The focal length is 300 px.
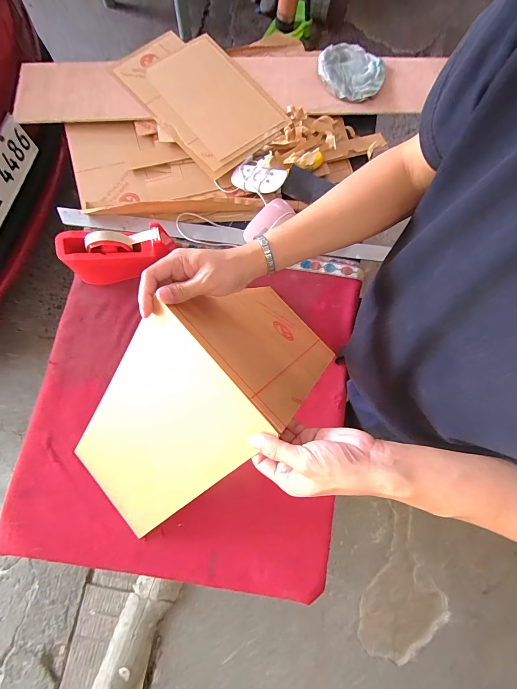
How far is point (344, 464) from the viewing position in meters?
0.267

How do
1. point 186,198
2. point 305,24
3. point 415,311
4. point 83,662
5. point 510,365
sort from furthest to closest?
point 305,24 > point 83,662 > point 186,198 > point 415,311 > point 510,365

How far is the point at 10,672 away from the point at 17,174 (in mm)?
1786

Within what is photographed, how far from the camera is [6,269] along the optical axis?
108.8cm

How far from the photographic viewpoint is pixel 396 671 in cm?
113.5

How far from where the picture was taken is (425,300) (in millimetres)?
316

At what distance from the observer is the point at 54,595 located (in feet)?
3.719

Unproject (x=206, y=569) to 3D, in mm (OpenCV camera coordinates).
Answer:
(-93, 401, 526)

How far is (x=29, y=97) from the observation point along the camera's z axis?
0.721 m

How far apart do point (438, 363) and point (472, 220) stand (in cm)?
14.3

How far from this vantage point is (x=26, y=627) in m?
1.119

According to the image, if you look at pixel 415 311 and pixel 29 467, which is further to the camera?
pixel 29 467

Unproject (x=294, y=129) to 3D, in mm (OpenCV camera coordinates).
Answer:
(83, -490, 673)

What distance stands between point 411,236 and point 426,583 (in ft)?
4.858

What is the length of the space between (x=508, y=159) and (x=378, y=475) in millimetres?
272

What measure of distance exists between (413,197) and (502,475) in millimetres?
314

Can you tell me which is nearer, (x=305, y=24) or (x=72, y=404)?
(x=72, y=404)

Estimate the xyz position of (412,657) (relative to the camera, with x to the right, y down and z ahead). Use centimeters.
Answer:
(60.0, 121.9, 115.0)

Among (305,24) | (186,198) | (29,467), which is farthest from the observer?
(305,24)

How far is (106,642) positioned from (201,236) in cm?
150.7

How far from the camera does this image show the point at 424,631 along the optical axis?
3.813 feet

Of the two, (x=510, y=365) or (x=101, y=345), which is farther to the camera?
(x=101, y=345)

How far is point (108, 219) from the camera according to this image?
650 millimetres
